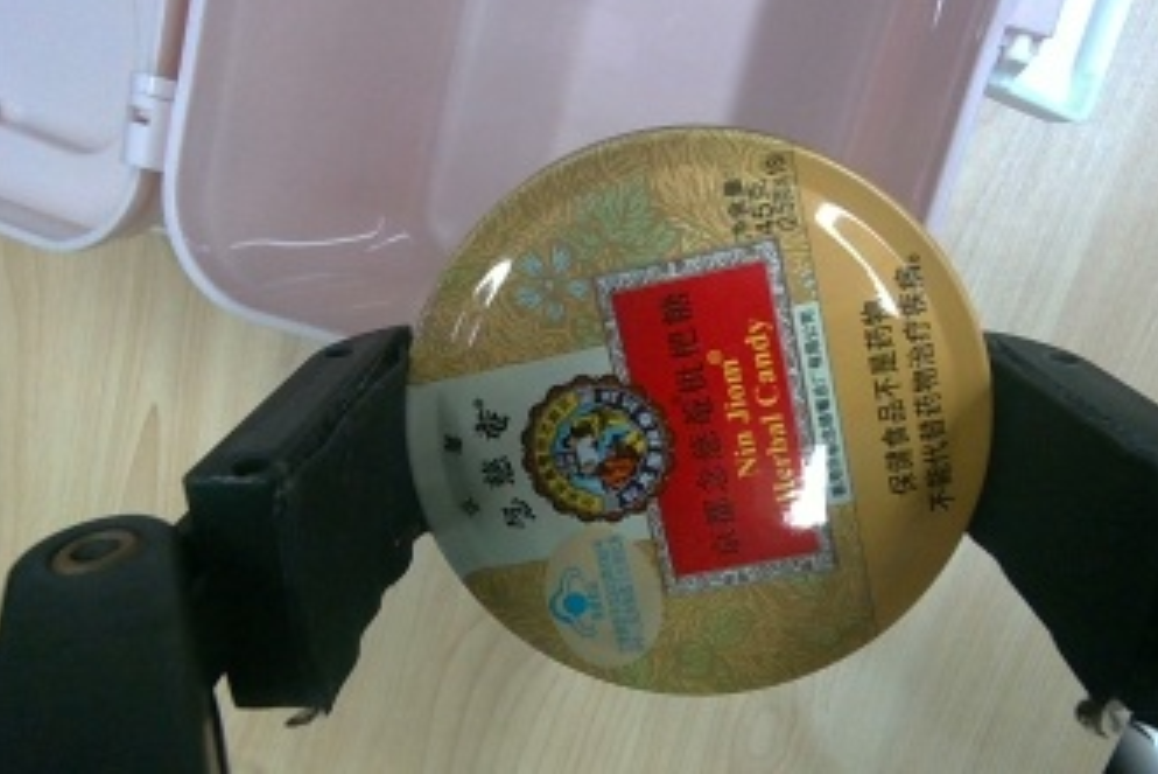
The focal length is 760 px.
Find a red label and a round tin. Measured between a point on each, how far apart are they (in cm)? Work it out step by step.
Red label: pixel (697, 323), depth ≈ 8.6 cm
Round tin: pixel (697, 387), depth ≈ 8.7 cm
Offset in the image plane ≈ 0.7 cm
Depth offset = 8.7 − 8.6 = 0.1 cm
Distance = √(offset in the image plane² + depth offset²) = √(0.7² + 0.1²) = 0.7 cm
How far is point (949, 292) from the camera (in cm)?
8.6
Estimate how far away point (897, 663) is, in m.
0.290
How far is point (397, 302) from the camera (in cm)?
20.0
